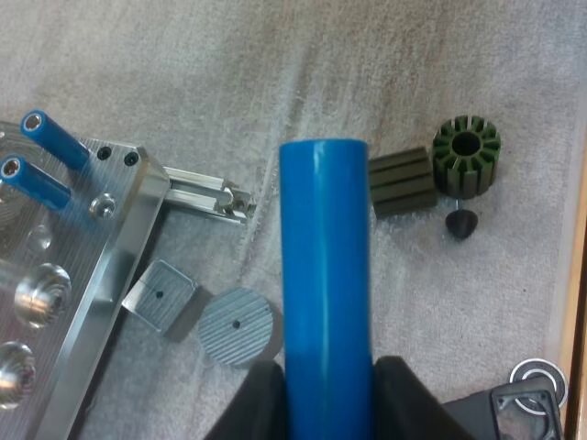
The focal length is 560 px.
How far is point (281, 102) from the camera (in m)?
0.43
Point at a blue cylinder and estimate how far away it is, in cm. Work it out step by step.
Position in the image: (326, 275)
Edge pixels: (282, 290), (369, 289)
Size in pixels = √((369 − 282)² + (290 − 289)²) = 87 px
Physical size ≈ 1.5 cm
Distance from the camera = focal length × physical size ÷ size in pixels = 560 × 1.5 ÷ 87 = 9.7 cm
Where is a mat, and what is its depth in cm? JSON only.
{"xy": [459, 55], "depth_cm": 40.9}
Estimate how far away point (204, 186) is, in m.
0.40
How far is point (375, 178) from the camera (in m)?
0.36
